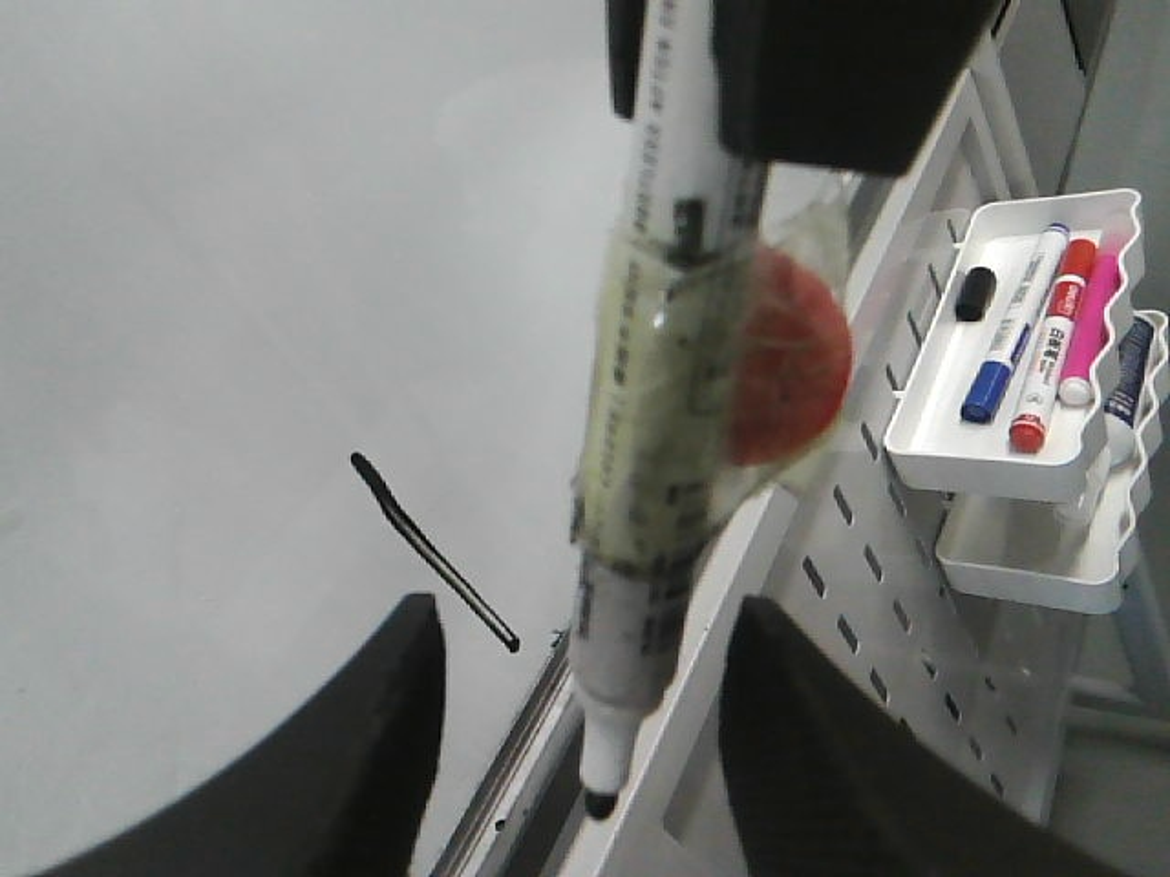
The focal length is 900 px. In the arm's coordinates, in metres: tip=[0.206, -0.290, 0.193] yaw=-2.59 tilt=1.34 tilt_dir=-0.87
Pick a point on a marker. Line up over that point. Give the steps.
Marker: at (1010, 342)
Spot straight below the gripper: (589, 665)
Error right in the image ≈ 0.114 m
Error up in the image ≈ 0.326 m
Image right, in the arm's axes = (cos(yaw), sin(yaw)) = (cos(-2.59), sin(-2.59)) = (-0.852, -0.524)
Image up, in the arm's axes = (-sin(yaw), cos(yaw)) = (0.524, -0.852)
Move = error right × image right + error up × image up = 0.114 × (-0.852, -0.524) + 0.326 × (0.524, -0.852) = (0.074, -0.337) m
Goal = tip + move = (0.206, -0.290) + (0.074, -0.337) = (0.280, -0.627) m
Distance to move = √(0.074² + (-0.337)²) = 0.345 m
Lined up before moving (within 0.02 m)? 0.345 ≥ 0.02, so no
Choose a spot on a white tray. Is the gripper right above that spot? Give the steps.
White tray: at (940, 452)
Spot straight below the gripper: (589, 665)
Error right in the image ≈ 0.059 m
Error up in the image ≈ 0.257 m
Image right, in the arm's axes = (cos(yaw), sin(yaw)) = (cos(-2.59), sin(-2.59)) = (-0.852, -0.524)
Image up, in the arm's axes = (-sin(yaw), cos(yaw)) = (0.524, -0.852)
Move = error right × image right + error up × image up = 0.059 × (-0.852, -0.524) + 0.257 × (0.524, -0.852) = (0.084, -0.250) m
Goal = tip + move = (0.206, -0.290) + (0.084, -0.250) = (0.290, -0.540) m
Distance to move = √(0.084² + (-0.250)²) = 0.264 m
Lined up (within 0.02 m)? 0.264 ≥ 0.02, so no
